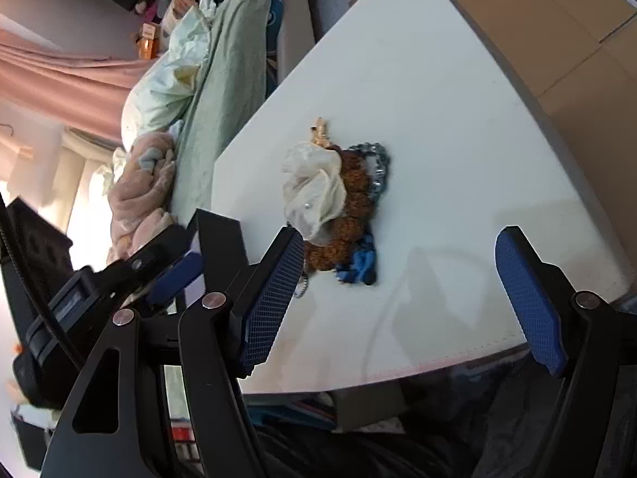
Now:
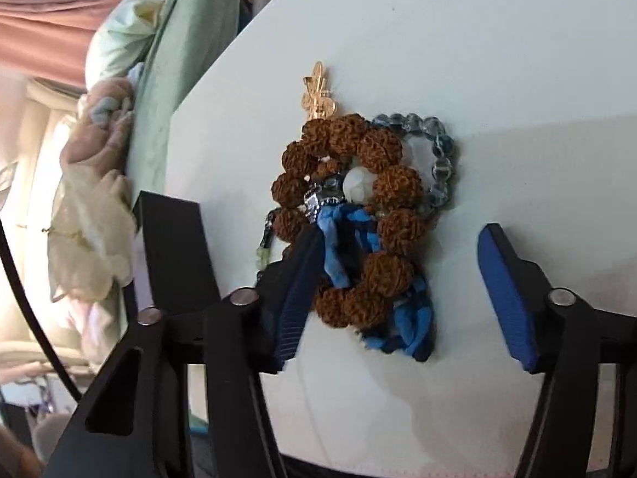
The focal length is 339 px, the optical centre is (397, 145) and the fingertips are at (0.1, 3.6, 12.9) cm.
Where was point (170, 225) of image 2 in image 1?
[217, 236]
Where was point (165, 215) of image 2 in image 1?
[214, 231]
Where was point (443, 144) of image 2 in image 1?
[381, 157]
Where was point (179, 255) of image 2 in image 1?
[224, 256]
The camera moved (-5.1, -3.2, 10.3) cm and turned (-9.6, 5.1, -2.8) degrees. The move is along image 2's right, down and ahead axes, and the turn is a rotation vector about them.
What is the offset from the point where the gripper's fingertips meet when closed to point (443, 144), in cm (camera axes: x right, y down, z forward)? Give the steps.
In image 1: (381, 157)
Lens distortion: small
Without the rotation = (381, 157) rotated by (9.6, -5.1, 2.8) degrees = (351, 98)
Parallax in x = 351 - 443 = -92 px
Pixels from centre = 351 - 397 = -46 px
Depth = (focal length * move right - pixels from centre * move ahead) / parallax = (339 * (-5.1) - (-46) * 10.3) / (-92) = (-1728.9 - (-473.8)) / (-92) = -1255.1 / (-92) = 13.6 cm
Right of the camera = (x - centre x) * depth / focal length = (443 - 397) * 13.6 / 339 = 1.8 cm
Down from the camera = (y - centre y) * depth / focal length = (144 - 145) * 13.6 / 339 = 0.0 cm
From the fingertips = (right, down, depth) - fingertips = (1.8, 0.0, 13.6) - (0.1, 3.6, 12.9) = (1.7, -3.6, 0.7) cm
Between the fingers? no
